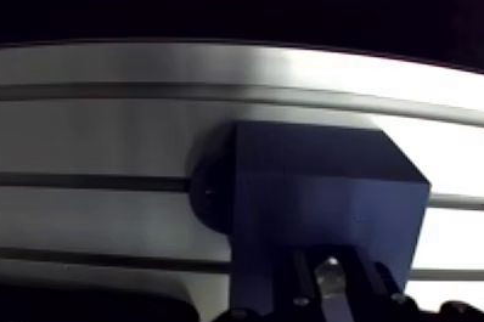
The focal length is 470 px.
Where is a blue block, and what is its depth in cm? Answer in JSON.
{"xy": [333, 188], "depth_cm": 16.7}
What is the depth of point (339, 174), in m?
0.169
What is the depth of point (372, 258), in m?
0.180
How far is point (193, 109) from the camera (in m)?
0.223
